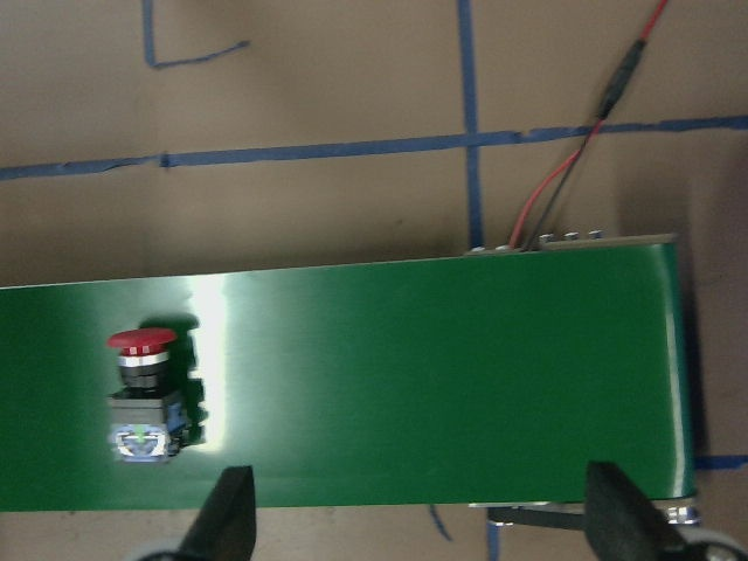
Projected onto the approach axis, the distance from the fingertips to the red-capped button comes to 17.3 cm.
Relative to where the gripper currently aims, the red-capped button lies 15.4 cm to the left and 0.1 cm up.
